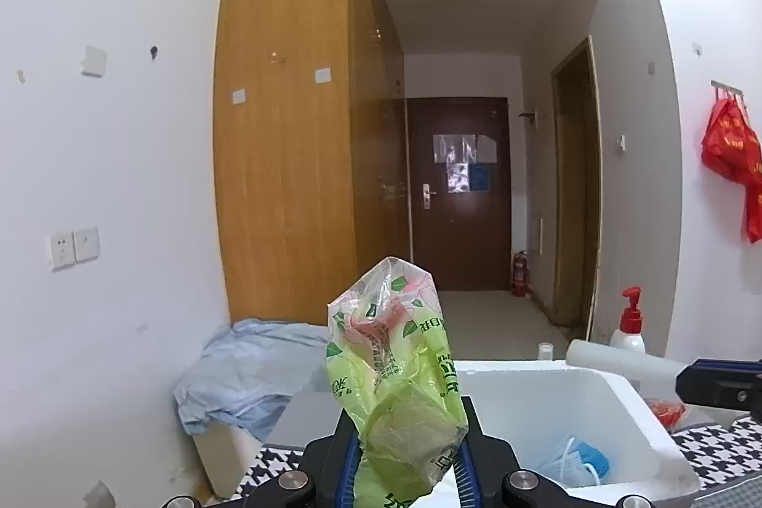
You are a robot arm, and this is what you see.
### Could you tell me the width of the green plastic packet? [centimetres]
Around 3.6 cm

### Depth estimate for the green plastic packet, please. [centimetres]
Around 11.4 cm

